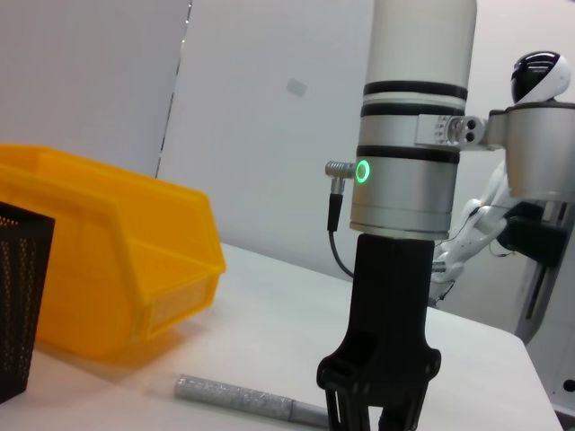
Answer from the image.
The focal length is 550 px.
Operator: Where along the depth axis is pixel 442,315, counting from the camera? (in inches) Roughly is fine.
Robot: Somewhere near 29 in.
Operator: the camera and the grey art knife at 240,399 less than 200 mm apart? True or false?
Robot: false
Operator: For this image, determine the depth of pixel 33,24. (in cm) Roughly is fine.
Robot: That's 58 cm.
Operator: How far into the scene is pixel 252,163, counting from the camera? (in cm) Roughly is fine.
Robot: I'd say 87 cm.
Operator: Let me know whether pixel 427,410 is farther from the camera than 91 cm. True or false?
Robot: false
